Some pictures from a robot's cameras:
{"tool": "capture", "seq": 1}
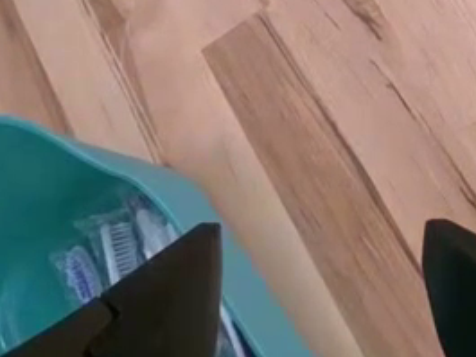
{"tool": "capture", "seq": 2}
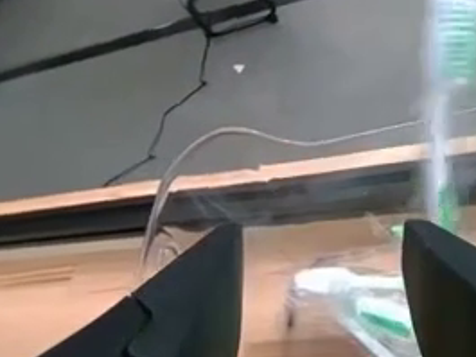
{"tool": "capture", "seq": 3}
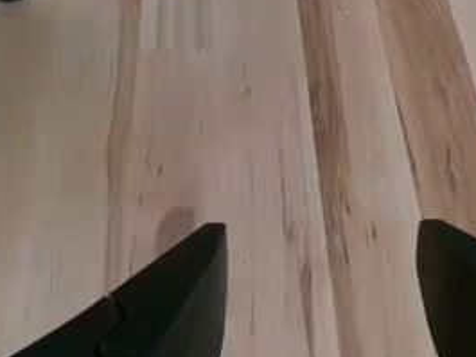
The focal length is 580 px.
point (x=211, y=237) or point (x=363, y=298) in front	Point (x=211, y=237)
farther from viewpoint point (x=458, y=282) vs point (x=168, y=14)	Point (x=168, y=14)
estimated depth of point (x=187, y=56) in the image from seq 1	303 mm
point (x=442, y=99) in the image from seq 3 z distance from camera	290 mm
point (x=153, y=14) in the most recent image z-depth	321 mm
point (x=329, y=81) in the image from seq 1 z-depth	274 mm
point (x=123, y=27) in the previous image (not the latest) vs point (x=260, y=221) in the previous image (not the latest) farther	Point (x=123, y=27) in the previous image (not the latest)
